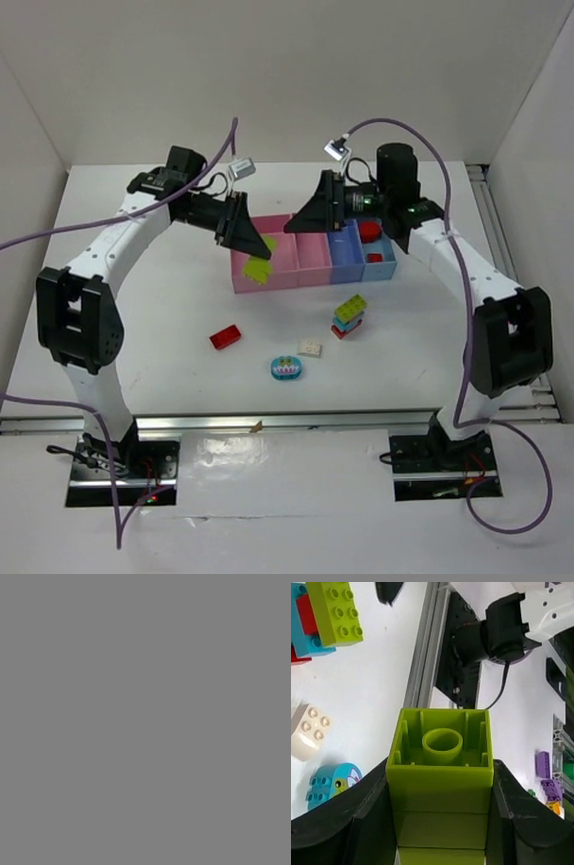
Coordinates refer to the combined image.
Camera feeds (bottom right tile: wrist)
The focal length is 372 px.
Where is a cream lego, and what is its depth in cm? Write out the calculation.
Pixel: (304, 731)
Edge pixels: (292, 754), (319, 711)
Span in pixels = √((319 − 292)² + (754 − 711)²) = 51 px
Real span ≈ 4.8 cm
Distance = focal length × real span ÷ span in pixels = 372 × 4.8 ÷ 51 = 35.0 cm
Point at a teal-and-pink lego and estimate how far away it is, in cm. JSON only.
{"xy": [332, 784], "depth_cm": 36.1}
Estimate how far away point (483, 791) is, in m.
0.115
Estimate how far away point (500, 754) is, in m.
0.720
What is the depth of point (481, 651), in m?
0.589
